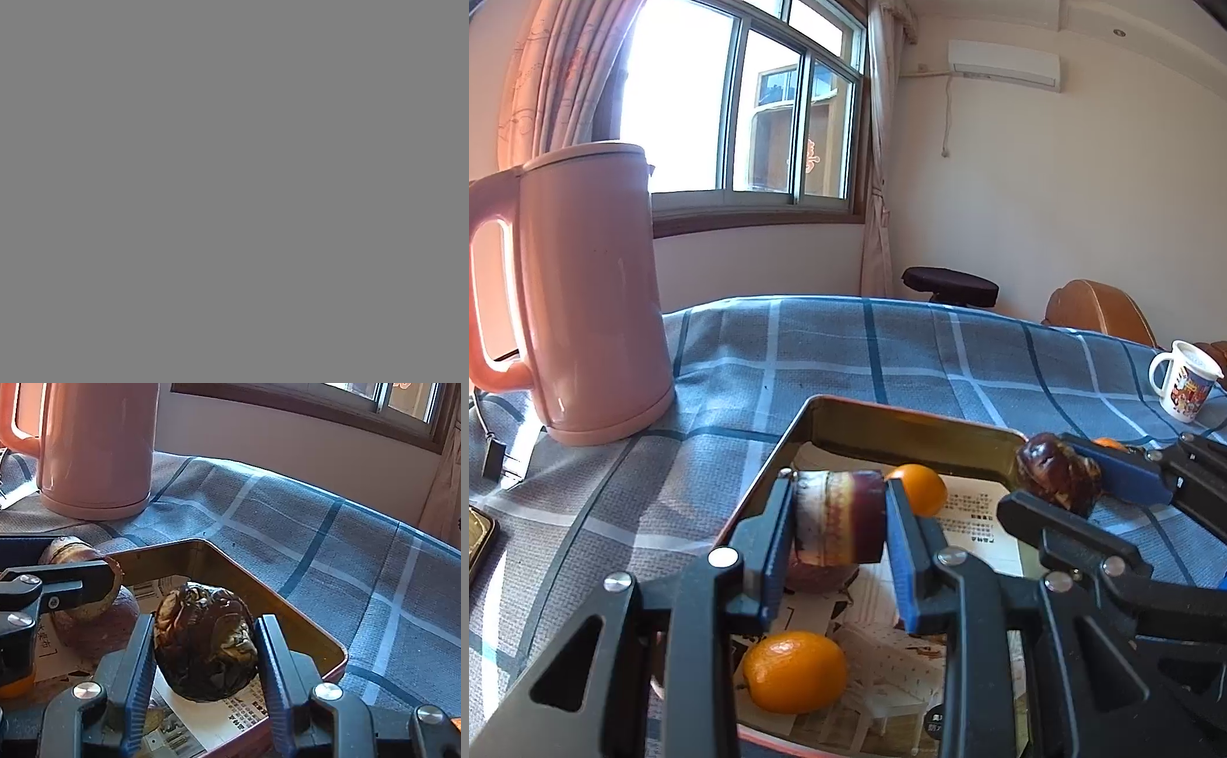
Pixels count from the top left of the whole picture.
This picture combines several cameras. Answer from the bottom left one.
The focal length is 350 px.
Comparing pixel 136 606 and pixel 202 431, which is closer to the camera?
pixel 136 606

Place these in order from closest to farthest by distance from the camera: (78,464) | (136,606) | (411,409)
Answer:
(136,606) → (78,464) → (411,409)

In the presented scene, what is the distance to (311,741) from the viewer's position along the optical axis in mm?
69

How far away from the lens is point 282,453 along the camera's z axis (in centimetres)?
135.2

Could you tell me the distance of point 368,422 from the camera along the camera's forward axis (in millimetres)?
1484

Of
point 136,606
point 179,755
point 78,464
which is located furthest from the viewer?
point 78,464

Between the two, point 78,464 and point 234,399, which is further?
point 234,399

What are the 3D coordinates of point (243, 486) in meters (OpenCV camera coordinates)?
(0.016, -0.098, 0.407)

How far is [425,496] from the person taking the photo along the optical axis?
206.0 cm

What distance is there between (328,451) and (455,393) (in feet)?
3.909

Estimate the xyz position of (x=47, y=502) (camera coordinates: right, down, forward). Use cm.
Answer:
(-20.6, -7.3, 34.9)

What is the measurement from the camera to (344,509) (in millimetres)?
383

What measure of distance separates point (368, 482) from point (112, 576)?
1.808m

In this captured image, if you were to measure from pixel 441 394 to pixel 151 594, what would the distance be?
2298 millimetres

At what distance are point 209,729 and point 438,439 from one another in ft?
7.664

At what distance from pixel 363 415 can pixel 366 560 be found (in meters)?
1.413

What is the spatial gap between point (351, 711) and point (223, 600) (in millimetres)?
54

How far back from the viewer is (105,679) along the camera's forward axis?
0.084 m

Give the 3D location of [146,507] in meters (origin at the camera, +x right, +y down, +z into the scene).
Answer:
(-0.101, -0.076, 0.409)

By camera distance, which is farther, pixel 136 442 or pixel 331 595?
pixel 136 442

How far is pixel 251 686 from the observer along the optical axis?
0.211 meters

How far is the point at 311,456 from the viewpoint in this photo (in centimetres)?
143.0

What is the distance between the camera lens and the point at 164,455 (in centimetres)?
48.2
